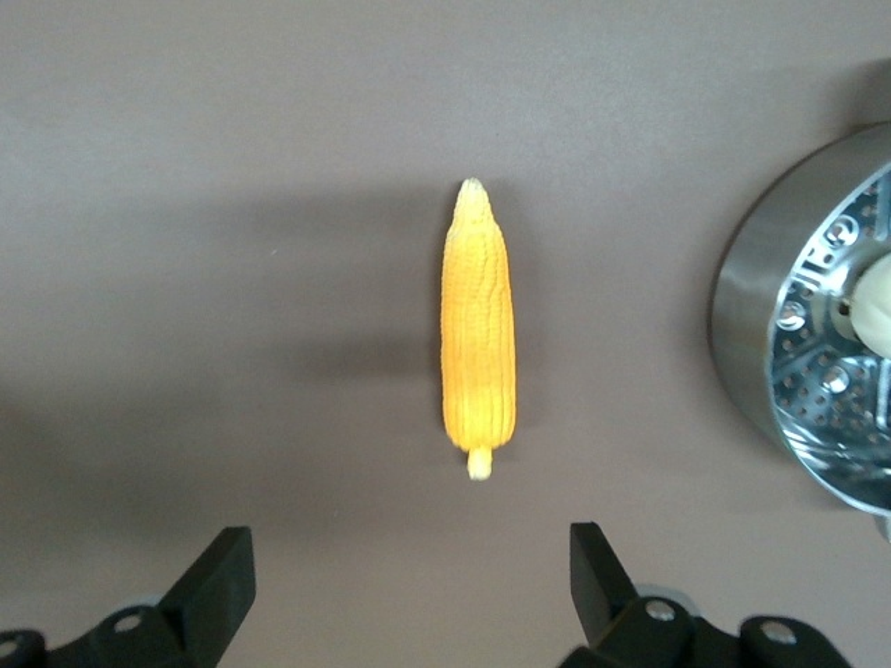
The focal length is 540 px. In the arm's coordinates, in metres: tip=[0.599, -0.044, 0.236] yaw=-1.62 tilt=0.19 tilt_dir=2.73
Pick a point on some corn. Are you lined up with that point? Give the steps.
Corn: pixel (479, 336)
Spot straight below the gripper: (449, 341)
Gap right in the image ≈ 0.020 m
Gap up in the image ≈ 0.005 m
Image right, in the arm's axes = (cos(yaw), sin(yaw)) = (cos(-1.62), sin(-1.62)) = (-0.049, -0.999)
Image up, in the arm's axes = (-sin(yaw), cos(yaw)) = (0.999, -0.049)
Move = gap right * image right + gap up * image up = 0.020 * (-0.049, -0.999) + 0.005 * (0.999, -0.049) = (0.004, -0.020) m
Goal = tip + move = (0.599, -0.044) + (0.004, -0.020) = (0.603, -0.064) m
Length of the move = sqrt(0.004^2 + (-0.020)^2) = 0.02040 m
Lined up (within 0.02 m)? 0.02040 >= 0.02, so no
